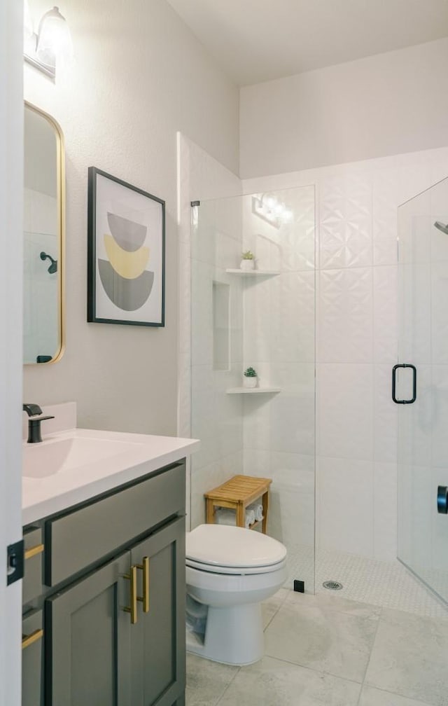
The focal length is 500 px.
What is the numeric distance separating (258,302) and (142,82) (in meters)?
1.11

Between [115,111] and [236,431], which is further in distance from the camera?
[236,431]

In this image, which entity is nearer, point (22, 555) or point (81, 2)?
point (22, 555)

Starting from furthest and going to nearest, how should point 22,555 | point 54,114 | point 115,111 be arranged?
point 115,111 → point 54,114 → point 22,555

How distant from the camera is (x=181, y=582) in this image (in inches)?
59.4

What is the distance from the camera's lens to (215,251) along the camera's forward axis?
8.41ft

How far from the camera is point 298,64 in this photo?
9.68ft

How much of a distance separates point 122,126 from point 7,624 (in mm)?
1855

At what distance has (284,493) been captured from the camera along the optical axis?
258cm

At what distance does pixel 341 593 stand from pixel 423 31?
290 centimetres

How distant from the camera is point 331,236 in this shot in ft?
9.67

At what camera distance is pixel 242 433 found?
2725 mm

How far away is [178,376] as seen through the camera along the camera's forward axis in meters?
2.46

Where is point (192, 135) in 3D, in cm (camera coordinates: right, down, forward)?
(-16, -113, 262)

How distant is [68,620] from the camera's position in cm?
106

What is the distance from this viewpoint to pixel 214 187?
286 cm

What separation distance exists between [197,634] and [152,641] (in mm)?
767

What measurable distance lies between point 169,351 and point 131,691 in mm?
1397

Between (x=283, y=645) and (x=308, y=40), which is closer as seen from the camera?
(x=283, y=645)

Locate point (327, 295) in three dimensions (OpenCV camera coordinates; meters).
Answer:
(0.61, -0.34, 2.97)

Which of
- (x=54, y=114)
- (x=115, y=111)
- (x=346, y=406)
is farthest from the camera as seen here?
(x=346, y=406)

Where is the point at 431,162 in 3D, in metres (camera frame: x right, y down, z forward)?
(1.14, -1.04, 2.75)

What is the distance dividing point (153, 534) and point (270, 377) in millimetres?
1293
